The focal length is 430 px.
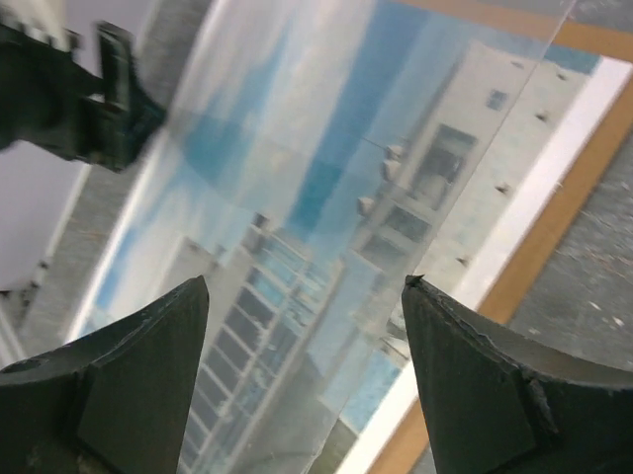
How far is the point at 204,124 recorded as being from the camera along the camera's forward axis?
1.122ft

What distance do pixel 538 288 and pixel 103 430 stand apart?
0.199 m

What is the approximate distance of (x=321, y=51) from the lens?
0.290m

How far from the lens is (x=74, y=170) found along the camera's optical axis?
0.510 metres

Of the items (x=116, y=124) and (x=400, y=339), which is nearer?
(x=400, y=339)

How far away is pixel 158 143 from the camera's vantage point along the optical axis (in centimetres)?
37.2

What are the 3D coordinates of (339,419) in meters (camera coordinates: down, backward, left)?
(0.109, -0.255, -0.014)

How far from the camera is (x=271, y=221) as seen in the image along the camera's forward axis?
0.973ft

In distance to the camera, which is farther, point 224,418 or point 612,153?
point 224,418

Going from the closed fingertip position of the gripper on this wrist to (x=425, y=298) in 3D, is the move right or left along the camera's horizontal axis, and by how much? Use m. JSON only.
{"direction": "right", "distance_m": 0.035}

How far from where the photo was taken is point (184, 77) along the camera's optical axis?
0.366 metres

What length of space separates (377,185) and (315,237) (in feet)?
0.172

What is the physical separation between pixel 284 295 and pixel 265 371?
53 mm

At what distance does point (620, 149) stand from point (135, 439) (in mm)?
224

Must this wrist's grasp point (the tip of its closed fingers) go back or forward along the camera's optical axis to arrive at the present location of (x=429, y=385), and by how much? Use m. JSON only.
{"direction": "back", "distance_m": 0.033}

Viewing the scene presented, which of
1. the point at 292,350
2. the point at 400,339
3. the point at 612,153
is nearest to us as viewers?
the point at 612,153

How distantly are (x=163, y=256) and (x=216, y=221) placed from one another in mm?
64

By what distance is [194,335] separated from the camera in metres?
0.128

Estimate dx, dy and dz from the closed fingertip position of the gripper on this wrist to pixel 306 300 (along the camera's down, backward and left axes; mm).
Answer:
(24, -126, 2)

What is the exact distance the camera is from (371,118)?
26.5 cm

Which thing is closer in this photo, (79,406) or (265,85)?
(79,406)

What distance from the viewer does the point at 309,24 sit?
299 millimetres

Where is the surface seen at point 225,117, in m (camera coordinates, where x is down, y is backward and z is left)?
(-0.093, -0.331, 0.071)

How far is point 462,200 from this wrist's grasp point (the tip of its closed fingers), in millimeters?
122

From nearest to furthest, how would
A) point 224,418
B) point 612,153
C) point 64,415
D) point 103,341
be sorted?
point 64,415
point 103,341
point 612,153
point 224,418

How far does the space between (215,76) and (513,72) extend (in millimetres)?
223

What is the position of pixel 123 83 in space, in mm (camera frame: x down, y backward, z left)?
(-98, -270, 124)
